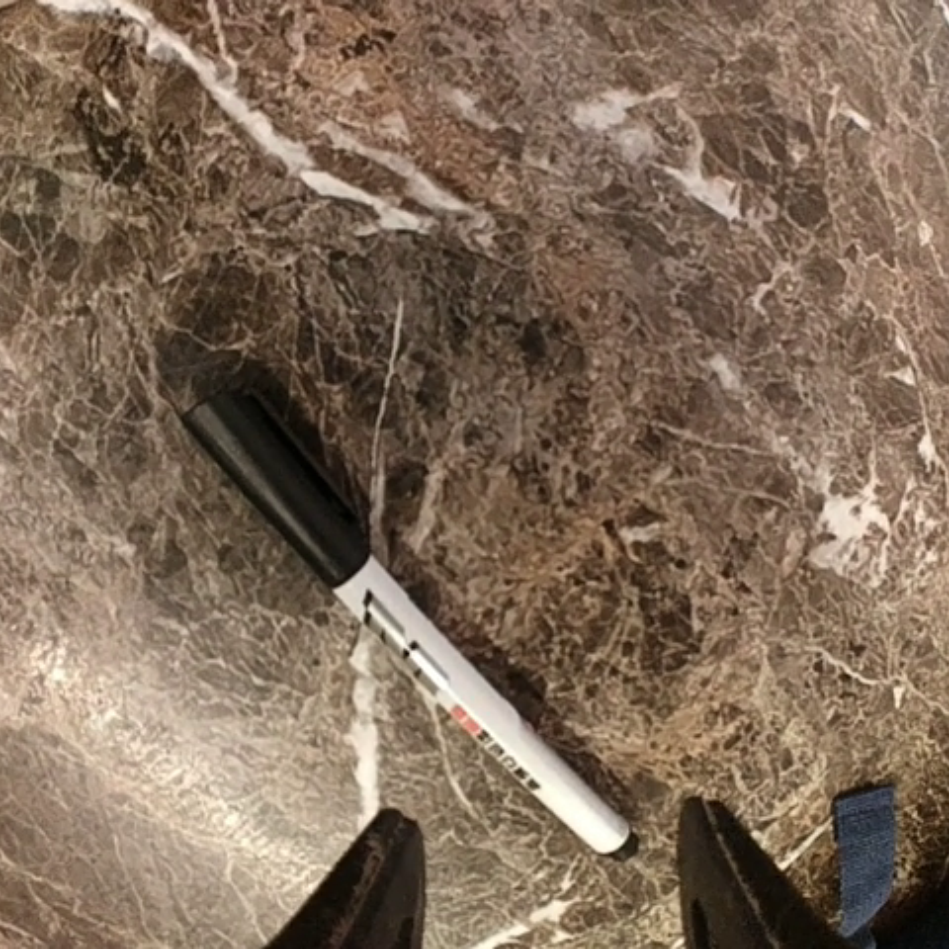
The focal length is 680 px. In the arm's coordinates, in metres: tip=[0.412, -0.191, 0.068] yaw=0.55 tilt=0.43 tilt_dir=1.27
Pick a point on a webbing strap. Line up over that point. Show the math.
Webbing strap: pixel (862, 811)
Spot straight below the gripper: (484, 719)
Offset right in the picture ≈ 0.119 m
Offset up in the picture ≈ -0.064 m
Picture right, in the arm's axes = (cos(yaw), sin(yaw)) = (cos(0.55), sin(0.55)) = (0.853, 0.523)
Picture up, in the arm's axes = (-sin(yaw), cos(yaw)) = (-0.523, 0.853)
Move = offset right × picture right + offset up × picture up = 0.119 × (0.853, 0.523) + (-0.064) × (-0.523, 0.853) = (0.135, 0.008) m
Goal = tip + move = (0.412, -0.191) + (0.135, 0.008) = (0.547, -0.183) m
Distance to move = √(0.135² + 0.008²) = 0.135 m
Lined up already (within 0.02 m)? 0.135 ≥ 0.02, so no
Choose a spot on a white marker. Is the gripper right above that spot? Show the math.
White marker: pixel (240, 433)
Spot straight below the gripper: (484, 719)
Offset right in the picture ≈ -0.042 m
Offset up in the picture ≈ 0.060 m
Picture right, in the arm's axes = (cos(yaw), sin(yaw)) = (cos(0.55), sin(0.55)) = (0.853, 0.523)
Picture up, in the arm's axes = (-sin(yaw), cos(yaw)) = (-0.523, 0.853)
Move = offset right × picture right + offset up × picture up = -0.042 × (0.853, 0.523) + 0.060 × (-0.523, 0.853) = (-0.067, 0.029) m
Goal = tip + move = (0.412, -0.191) + (-0.067, 0.029) = (0.345, -0.162) m
Distance to move = √((-0.067)² + 0.029²) = 0.073 m
Lined up (within 0.02 m)? 0.073 ≥ 0.02, so no
